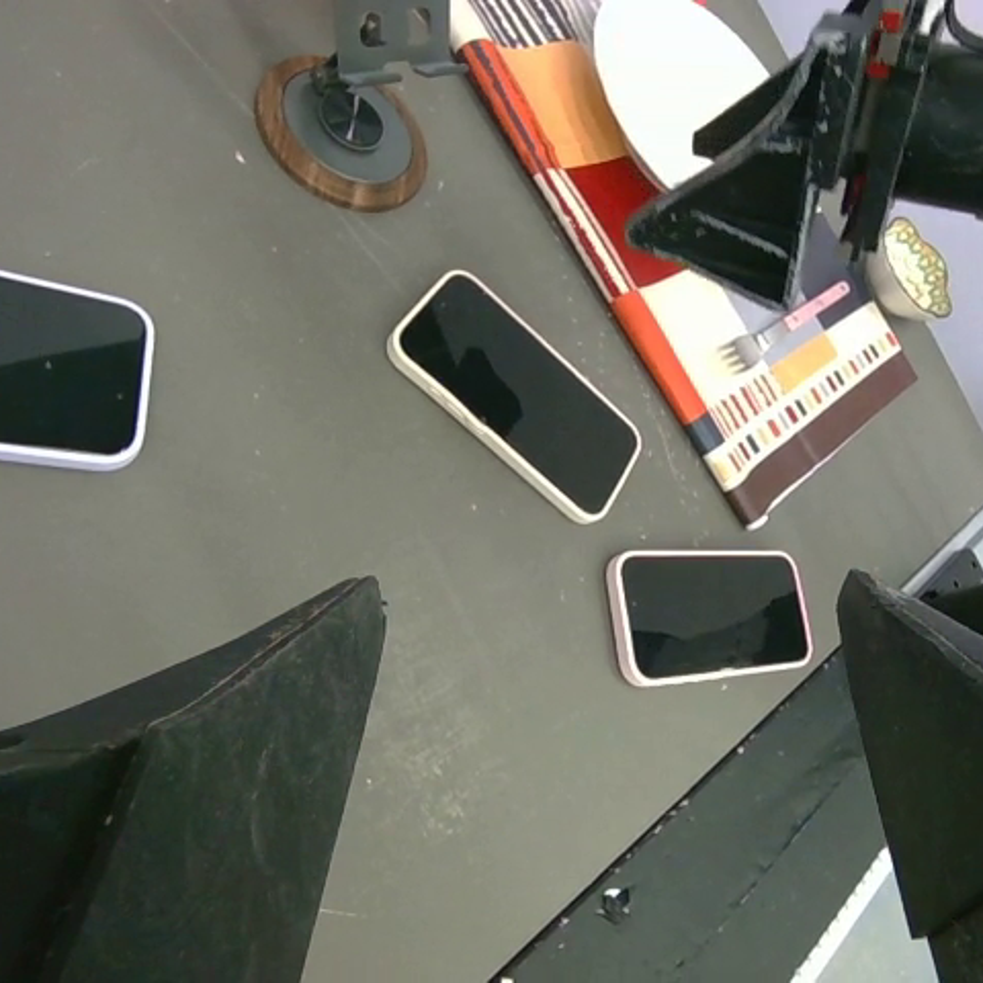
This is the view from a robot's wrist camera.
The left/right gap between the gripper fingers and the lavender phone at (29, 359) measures 224 mm to the left.
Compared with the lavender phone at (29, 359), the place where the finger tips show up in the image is lower.
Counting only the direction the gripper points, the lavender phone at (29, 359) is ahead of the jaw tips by 153 mm.
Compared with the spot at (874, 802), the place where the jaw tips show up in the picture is higher.
